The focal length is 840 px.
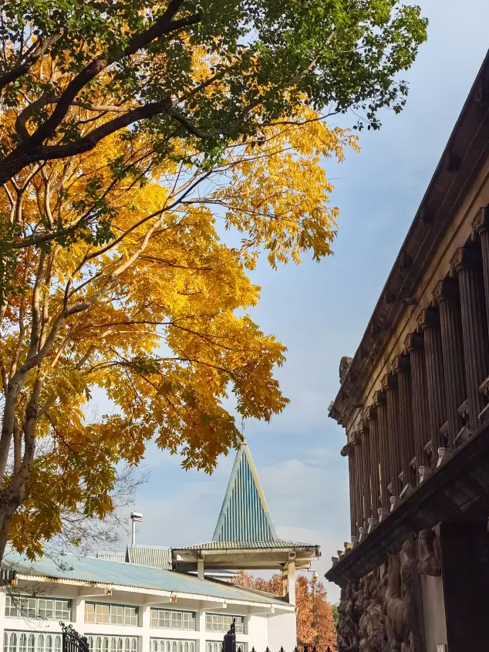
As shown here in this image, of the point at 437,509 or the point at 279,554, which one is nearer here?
the point at 437,509

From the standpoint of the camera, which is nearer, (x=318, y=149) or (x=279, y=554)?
(x=318, y=149)

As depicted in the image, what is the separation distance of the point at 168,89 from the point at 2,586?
18.0 meters

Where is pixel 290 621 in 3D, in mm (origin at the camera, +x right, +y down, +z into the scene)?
(2371, 15266, 43142)

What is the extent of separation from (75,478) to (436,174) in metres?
8.67

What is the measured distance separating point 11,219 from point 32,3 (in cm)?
521

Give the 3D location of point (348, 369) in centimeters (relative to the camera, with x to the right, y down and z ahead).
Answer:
(338, 143, 2717)

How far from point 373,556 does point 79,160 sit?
13.4 m

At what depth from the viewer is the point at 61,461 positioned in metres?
16.0

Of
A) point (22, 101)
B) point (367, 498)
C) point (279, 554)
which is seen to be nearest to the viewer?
point (22, 101)

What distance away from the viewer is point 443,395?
56.6 feet

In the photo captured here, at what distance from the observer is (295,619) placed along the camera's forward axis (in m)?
42.9

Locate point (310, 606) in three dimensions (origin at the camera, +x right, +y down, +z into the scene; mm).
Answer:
(5730, 24395, 72540)

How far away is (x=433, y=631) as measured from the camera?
54.2ft

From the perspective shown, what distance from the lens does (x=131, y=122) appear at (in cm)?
1028

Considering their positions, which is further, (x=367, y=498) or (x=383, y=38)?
(x=367, y=498)

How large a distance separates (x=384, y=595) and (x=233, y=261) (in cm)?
938

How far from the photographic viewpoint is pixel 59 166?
14.8m

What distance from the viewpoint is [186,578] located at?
3886 cm

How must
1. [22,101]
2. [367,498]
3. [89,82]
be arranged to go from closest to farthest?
[89,82], [22,101], [367,498]

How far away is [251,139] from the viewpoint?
1546 cm

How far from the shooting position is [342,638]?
27.8m

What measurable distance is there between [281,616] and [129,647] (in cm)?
1409
